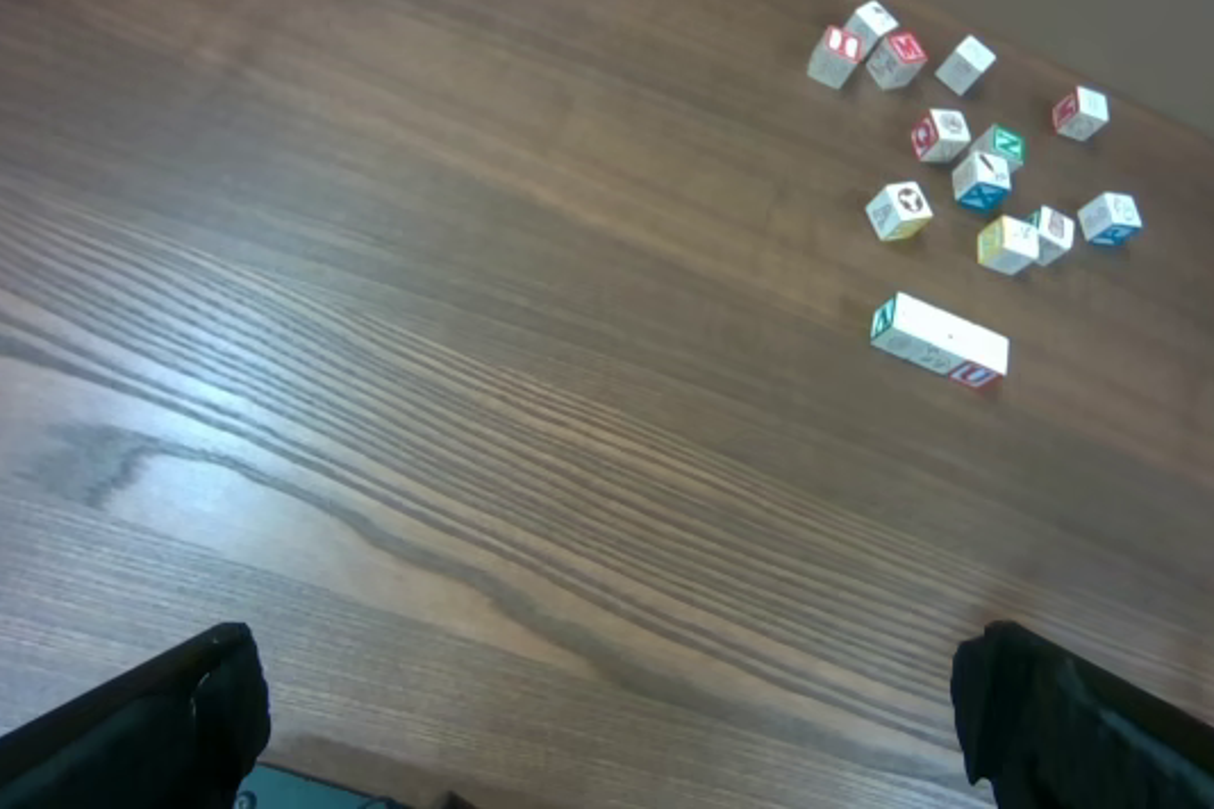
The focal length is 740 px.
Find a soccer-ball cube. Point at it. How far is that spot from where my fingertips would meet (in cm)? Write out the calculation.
Where the fingertips would meet: pixel (617, 663), depth ≈ 9.5 cm
Soccer-ball cube: pixel (901, 214), depth ≈ 53.1 cm
Ahead = object depth − fingertip depth = 53.1 − 9.5 = 43.6 cm
Right of the fingertips ≈ 20.1 cm
Down from the fingertips ≈ -16.9 cm
Total distance = √(ahead² + right² + down²) = √(43.6² + 20.1² + (-16.9)²) = 50.9 cm
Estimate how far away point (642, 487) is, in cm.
43.7
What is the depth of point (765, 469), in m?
0.461
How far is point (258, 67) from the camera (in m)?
0.476
